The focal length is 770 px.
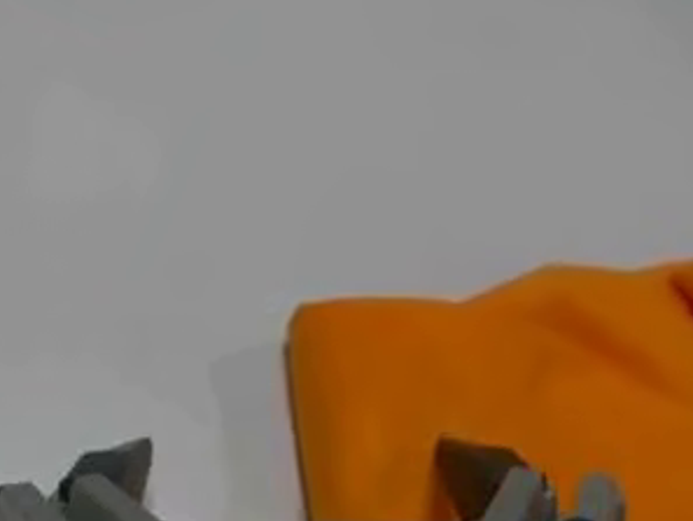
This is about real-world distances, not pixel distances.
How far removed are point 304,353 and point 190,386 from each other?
43 mm

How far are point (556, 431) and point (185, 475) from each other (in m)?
0.14

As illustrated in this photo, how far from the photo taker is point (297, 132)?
37.1 centimetres

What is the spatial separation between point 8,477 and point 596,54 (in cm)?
42.4

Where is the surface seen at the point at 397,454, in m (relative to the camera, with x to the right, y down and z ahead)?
(0.016, 0.065, 0.258)

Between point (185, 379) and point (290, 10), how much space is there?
0.812 feet

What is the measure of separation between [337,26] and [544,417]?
0.25 metres

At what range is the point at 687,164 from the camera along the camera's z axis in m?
0.45

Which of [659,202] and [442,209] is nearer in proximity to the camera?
[442,209]

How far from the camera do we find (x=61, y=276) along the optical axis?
11.02 inches

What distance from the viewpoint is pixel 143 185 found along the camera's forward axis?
32.0 centimetres

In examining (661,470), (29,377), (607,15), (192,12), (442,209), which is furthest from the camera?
(607,15)

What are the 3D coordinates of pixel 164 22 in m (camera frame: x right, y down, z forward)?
(-0.096, -0.124, 0.395)

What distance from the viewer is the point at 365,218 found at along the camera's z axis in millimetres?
347

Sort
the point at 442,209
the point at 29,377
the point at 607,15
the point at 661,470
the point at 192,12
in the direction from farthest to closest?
the point at 607,15
the point at 192,12
the point at 442,209
the point at 661,470
the point at 29,377

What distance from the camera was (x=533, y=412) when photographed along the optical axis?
29.2 centimetres

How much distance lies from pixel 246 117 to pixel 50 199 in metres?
0.11

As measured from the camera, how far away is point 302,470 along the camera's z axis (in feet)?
0.86

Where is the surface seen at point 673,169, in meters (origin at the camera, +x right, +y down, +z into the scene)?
(0.178, -0.050, 0.442)

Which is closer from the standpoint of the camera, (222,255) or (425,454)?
(425,454)

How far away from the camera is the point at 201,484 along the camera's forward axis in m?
0.25

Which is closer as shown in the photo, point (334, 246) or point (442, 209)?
point (334, 246)

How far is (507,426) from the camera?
28.4 centimetres
